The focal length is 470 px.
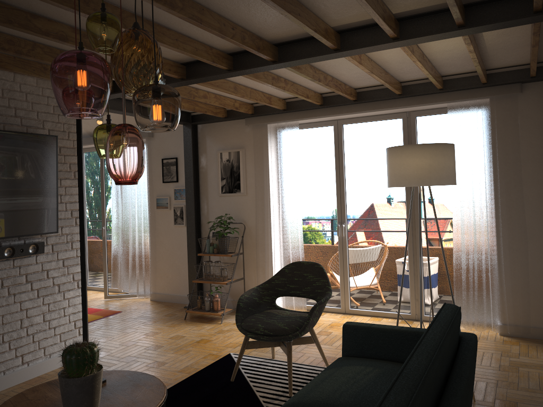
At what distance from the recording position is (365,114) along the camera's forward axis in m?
5.16

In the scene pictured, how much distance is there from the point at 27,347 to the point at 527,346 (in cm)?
424

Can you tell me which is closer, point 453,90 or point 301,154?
point 453,90

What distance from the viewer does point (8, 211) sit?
12.0ft

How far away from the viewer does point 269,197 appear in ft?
18.4

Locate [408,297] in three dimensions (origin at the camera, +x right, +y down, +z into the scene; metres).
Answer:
(1.48, 1.23, 5.09)

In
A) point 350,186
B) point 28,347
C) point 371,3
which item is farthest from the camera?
point 350,186

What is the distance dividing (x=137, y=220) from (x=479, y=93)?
181 inches

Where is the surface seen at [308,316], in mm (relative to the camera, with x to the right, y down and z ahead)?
(271, 966, 3408)

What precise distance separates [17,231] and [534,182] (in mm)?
4482

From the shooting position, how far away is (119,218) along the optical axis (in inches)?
263

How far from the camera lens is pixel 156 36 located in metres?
2.84

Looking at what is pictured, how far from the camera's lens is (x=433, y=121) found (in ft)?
16.3

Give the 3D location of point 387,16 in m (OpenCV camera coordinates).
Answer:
(0.67, -0.97, 2.73)

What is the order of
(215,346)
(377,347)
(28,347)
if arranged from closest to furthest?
1. (377,347)
2. (28,347)
3. (215,346)

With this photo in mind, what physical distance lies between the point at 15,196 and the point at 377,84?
348 centimetres

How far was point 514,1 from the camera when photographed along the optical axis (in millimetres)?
2681

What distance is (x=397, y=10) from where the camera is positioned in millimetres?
2825

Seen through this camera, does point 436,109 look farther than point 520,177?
Yes

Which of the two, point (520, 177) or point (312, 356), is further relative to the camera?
point (520, 177)

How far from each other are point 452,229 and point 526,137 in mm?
1151

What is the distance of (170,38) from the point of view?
9.70 feet

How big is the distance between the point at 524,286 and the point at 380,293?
1472mm
